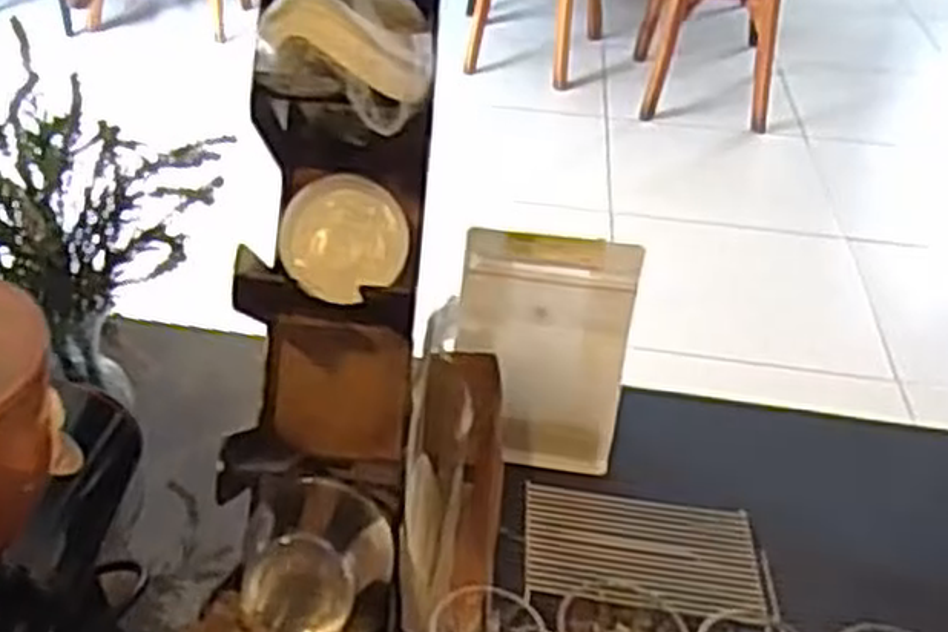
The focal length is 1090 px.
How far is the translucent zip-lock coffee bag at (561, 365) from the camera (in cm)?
83.2
